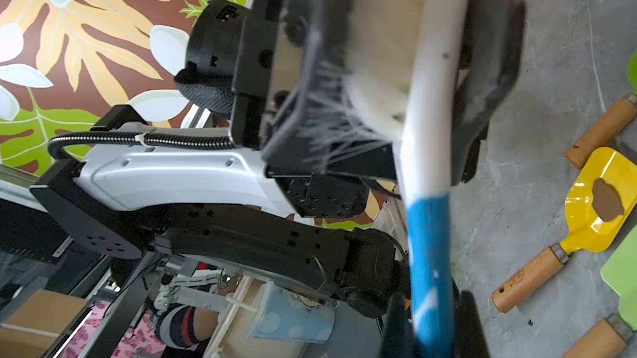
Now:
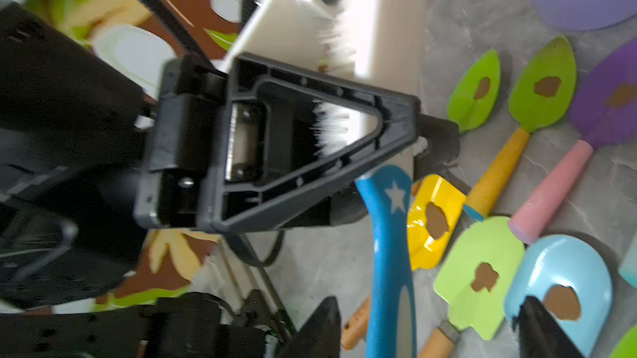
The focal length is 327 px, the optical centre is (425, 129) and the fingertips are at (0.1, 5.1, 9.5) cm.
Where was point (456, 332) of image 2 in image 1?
[628, 330]
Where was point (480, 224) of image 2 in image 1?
out of view
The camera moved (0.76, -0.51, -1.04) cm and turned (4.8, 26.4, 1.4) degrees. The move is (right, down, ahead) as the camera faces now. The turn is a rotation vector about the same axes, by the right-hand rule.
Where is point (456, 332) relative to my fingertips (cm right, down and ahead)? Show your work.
Match in image 1: (628, 330)
Lens distortion: small
With the camera's turn undone = (628, 330) rotated by (-4.8, -26.4, -1.4) degrees = (465, 332)
Parallax in x = 465 - 456 = 9 px, too small to triangulate
Depth ~ 29.4 cm
Right of the camera ~ 2.8 cm
Down from the camera ~ 17.1 cm
Offset = (right, down, depth) - fingertips = (2.8, 17.1, 29.4) - (0.1, 5.1, 9.5) = (2.7, 12.0, 19.9) cm
Would the fingertips close on that exact spot? no
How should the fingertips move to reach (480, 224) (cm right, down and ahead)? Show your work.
Match in image 1: out of view, so can't triangulate
Depth ~ 32.9 cm
Right of the camera ~ 5.6 cm
Down from the camera ~ 8.9 cm
Offset = (right, down, depth) - fingertips = (5.6, 8.9, 32.9) - (0.1, 5.1, 9.5) = (5.5, 3.8, 23.4) cm
Would the fingertips close on that exact spot? no
